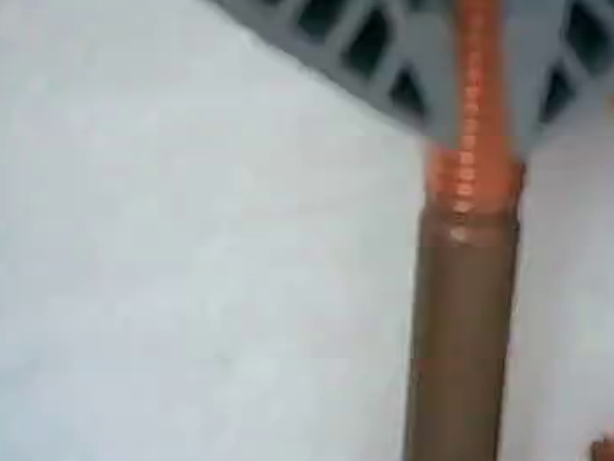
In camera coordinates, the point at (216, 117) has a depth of 14.4 cm.
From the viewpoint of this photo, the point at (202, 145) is 14.4 cm away.
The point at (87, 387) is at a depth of 14.0 cm.
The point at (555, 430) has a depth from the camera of 14.3 cm.
